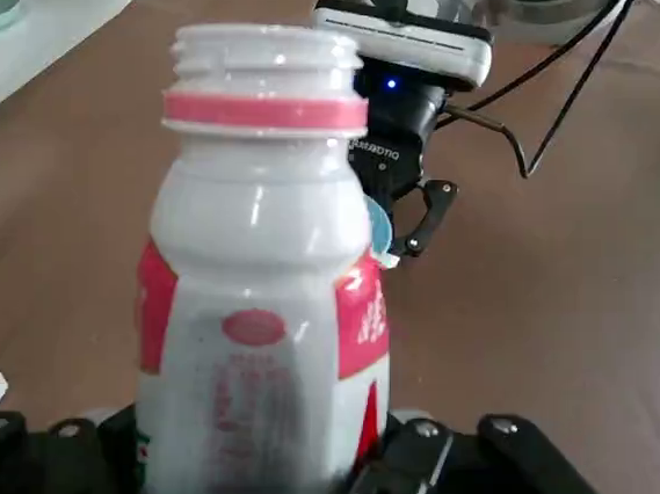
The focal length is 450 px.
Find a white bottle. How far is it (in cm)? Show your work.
Position in the image: (261, 400)
Endpoints: (140, 263), (375, 263)
Apparent span = 375 - 140 = 235 px
Actual span ≈ 4.5 cm
Distance = focal length · actual span / apparent span = 450 · 4.5 / 235 = 8.6 cm
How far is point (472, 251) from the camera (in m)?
0.413
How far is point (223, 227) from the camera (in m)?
0.077
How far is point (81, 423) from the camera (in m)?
0.104
